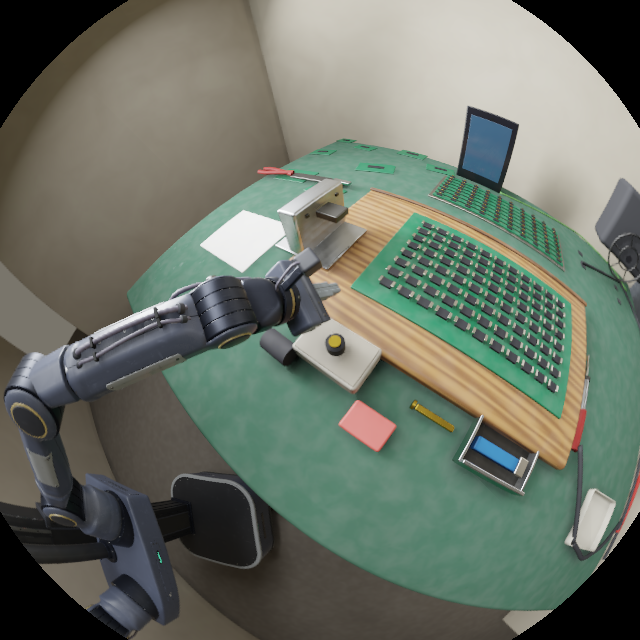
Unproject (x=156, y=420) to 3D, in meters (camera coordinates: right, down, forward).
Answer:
(-1.125, 0.691, 1.150)

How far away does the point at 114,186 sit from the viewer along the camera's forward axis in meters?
0.815

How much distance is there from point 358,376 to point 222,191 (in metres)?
1.848

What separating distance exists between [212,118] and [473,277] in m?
1.900

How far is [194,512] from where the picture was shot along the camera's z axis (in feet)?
2.137

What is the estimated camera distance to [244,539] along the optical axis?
0.587 m

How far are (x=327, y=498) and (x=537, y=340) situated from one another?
542 millimetres

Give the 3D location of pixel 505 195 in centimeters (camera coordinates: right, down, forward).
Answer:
(87.8, -59.0, 68.8)

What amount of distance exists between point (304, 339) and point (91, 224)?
1.623 metres

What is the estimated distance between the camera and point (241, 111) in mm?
1157

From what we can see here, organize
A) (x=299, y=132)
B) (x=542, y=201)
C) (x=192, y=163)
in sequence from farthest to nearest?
(x=299, y=132) → (x=192, y=163) → (x=542, y=201)

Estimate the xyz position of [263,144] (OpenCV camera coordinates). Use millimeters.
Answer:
(-499, -1550, 1517)

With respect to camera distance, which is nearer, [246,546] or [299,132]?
[246,546]

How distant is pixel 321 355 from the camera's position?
40.8 centimetres

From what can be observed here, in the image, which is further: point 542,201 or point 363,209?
point 542,201

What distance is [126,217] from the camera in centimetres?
100.6

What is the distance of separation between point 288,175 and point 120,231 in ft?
3.994

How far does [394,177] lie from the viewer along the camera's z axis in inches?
31.79

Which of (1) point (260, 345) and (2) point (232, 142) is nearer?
(1) point (260, 345)

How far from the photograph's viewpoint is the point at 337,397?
0.411 m

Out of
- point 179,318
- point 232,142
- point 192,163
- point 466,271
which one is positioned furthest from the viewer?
point 232,142

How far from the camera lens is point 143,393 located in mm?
1263

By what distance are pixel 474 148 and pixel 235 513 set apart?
6.277ft
